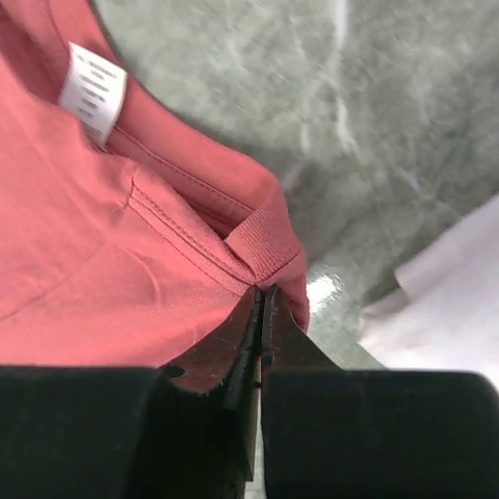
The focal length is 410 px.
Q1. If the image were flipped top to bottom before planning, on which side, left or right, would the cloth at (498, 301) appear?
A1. right

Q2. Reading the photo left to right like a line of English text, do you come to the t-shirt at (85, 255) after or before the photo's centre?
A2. before

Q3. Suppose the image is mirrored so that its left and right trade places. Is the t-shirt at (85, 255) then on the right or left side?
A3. right

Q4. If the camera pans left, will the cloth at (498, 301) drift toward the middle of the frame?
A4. no

